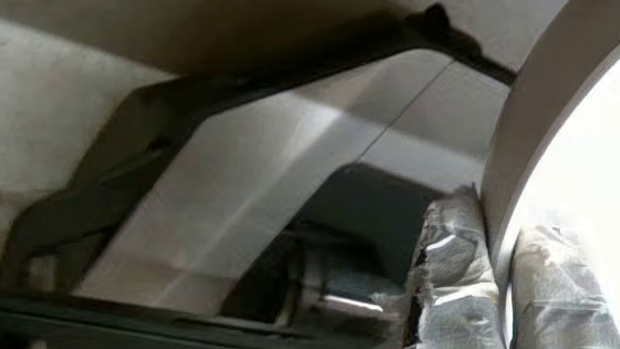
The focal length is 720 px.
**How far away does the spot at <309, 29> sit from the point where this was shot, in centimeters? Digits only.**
71.4

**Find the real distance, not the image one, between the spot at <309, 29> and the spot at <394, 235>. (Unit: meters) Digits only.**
0.260

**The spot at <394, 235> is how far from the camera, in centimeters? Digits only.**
53.7

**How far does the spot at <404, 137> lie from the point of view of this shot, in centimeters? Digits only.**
50.2

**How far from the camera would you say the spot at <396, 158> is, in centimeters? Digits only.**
50.7

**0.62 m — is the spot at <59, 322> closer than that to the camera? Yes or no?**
yes

